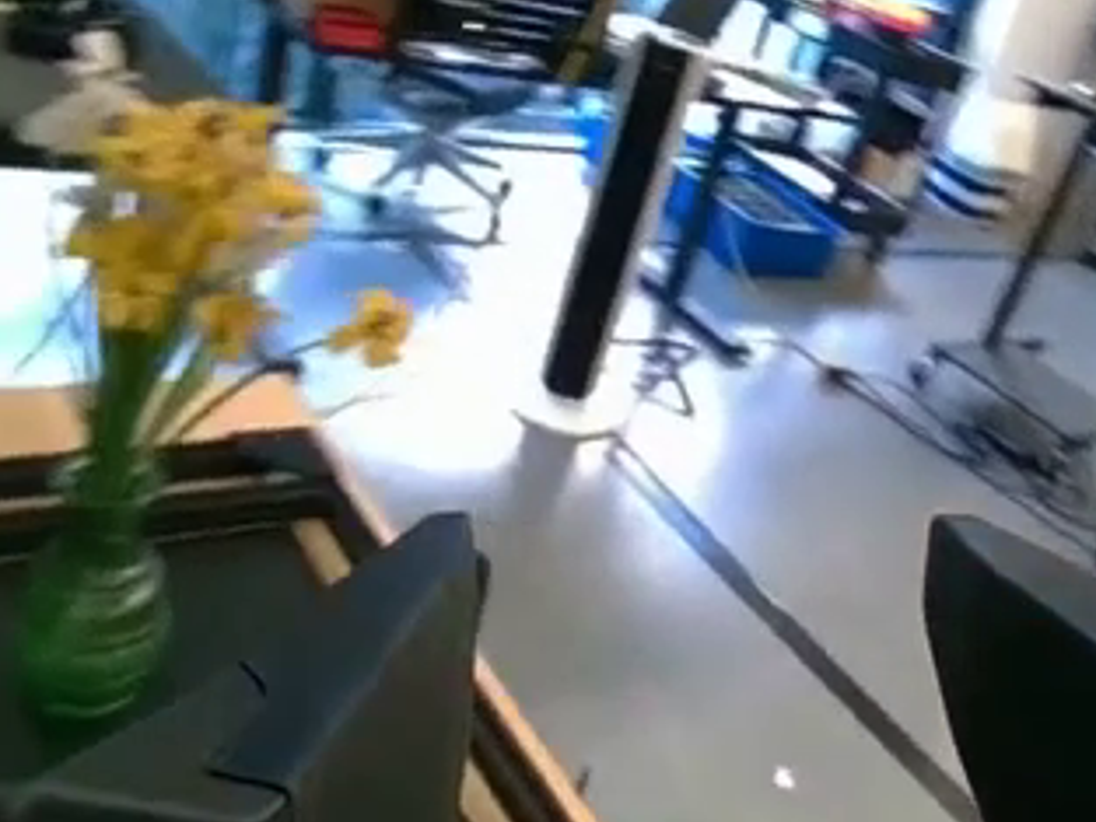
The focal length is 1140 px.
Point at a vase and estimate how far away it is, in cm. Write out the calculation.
Location: (92, 606)
Edge pixels: (26, 589), (162, 589)
Apparent size = 162 - 26 = 136 px
True size ~ 6.2 cm
Depth = focal length * true size / apparent size = 1140 * 6.2 / 136 = 52.0 cm
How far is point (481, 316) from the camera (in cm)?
320.5
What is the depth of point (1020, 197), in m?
5.47
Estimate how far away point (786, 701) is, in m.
2.11
